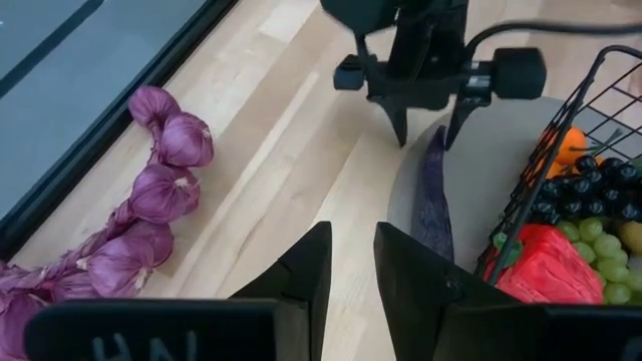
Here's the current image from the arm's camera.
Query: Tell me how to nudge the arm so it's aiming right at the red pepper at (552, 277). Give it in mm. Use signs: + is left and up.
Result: [-168, -99]
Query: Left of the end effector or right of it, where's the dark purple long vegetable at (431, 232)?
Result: right
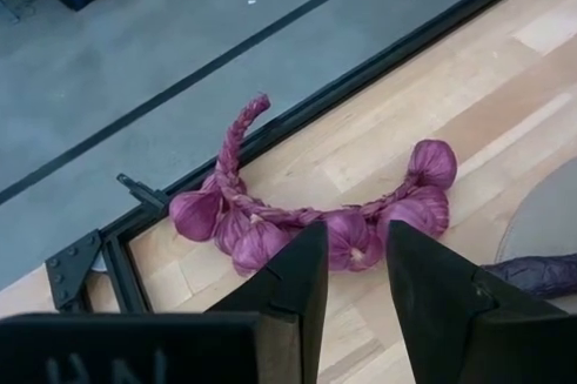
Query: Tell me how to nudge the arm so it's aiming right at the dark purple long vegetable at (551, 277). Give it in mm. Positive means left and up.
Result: [-173, -121]
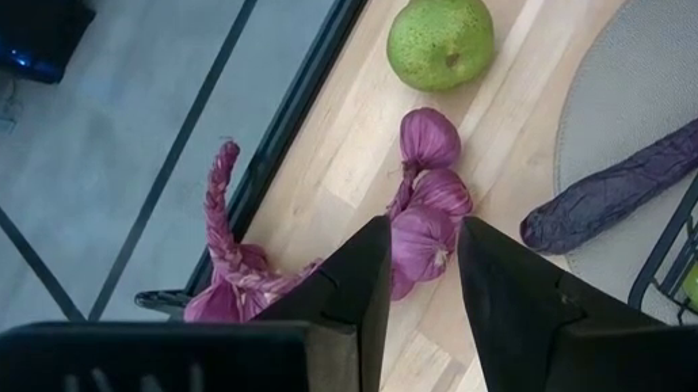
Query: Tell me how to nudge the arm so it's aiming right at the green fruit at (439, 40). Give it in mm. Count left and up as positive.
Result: [-30, 34]
